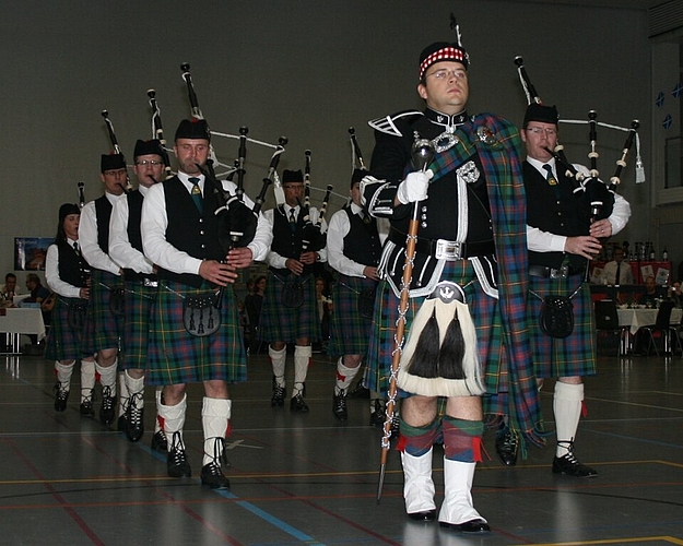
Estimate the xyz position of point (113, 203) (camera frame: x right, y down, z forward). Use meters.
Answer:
(-1.35, -0.41, 6.52)

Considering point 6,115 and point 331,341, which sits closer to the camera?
point 331,341

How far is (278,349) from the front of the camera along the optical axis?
7789mm

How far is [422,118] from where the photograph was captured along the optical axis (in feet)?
12.3

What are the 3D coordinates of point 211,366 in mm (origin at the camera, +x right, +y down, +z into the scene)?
(-520, 374, 4395)

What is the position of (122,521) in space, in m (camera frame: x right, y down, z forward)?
(-0.71, 0.81, 3.60)

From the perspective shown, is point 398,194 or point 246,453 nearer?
point 398,194

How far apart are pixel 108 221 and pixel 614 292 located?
10.3 m

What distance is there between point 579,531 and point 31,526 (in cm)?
174

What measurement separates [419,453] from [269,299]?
14.2 ft

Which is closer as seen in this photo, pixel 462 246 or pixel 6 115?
pixel 462 246

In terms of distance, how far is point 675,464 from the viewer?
4883 millimetres

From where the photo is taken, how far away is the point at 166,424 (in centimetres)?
457

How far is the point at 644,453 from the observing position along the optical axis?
17.2 ft

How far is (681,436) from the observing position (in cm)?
591

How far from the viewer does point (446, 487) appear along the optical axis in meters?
3.51

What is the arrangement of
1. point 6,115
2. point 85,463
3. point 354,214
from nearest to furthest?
point 85,463 < point 354,214 < point 6,115

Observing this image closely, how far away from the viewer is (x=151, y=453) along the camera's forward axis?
17.2 feet

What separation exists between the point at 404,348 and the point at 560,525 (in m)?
0.75

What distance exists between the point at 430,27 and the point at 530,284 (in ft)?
44.1

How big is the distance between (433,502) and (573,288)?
1.48m

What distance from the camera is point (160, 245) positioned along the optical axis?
14.3 ft

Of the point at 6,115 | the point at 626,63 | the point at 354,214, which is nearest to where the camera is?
the point at 354,214
